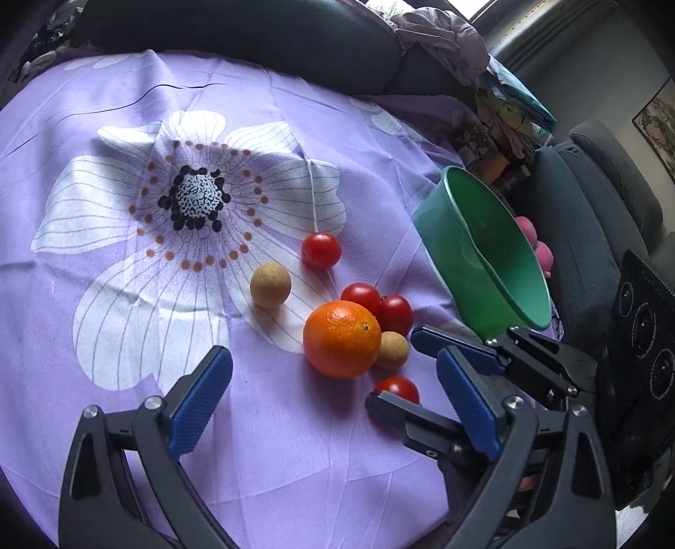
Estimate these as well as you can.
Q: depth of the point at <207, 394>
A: Roughly 8.3 cm.
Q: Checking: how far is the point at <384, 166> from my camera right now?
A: Roughly 31.3 cm.
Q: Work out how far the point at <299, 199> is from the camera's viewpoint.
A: Roughly 19.4 cm.
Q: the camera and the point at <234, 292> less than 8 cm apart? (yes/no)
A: No.
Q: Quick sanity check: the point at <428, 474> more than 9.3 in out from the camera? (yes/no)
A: No.
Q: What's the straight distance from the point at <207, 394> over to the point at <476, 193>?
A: Roughly 35.4 cm.
